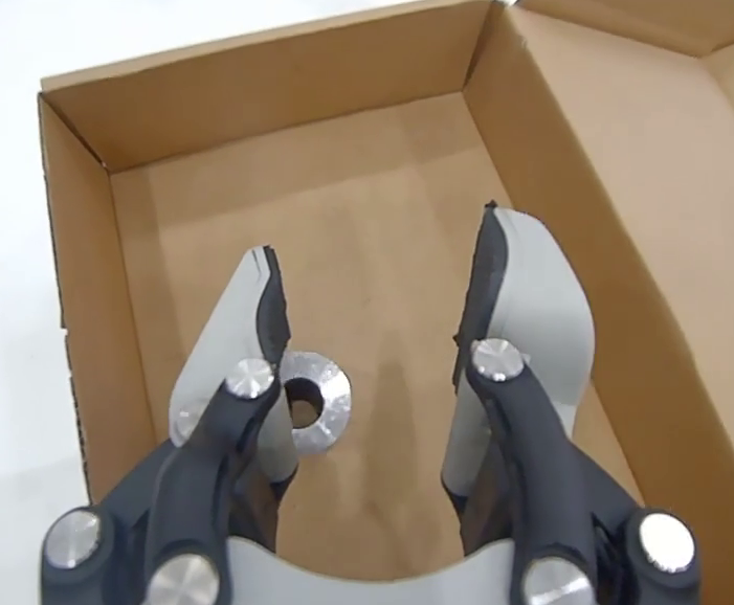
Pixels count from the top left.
The distance between the lens and point (x=362, y=400) is 0.235 m.
The distance between the lens and point (x=113, y=461) is 0.183 m.
The distance between the lens and point (x=14, y=91) is 0.275 m.
The distance between the lens and point (x=38, y=42) is 0.283 m.
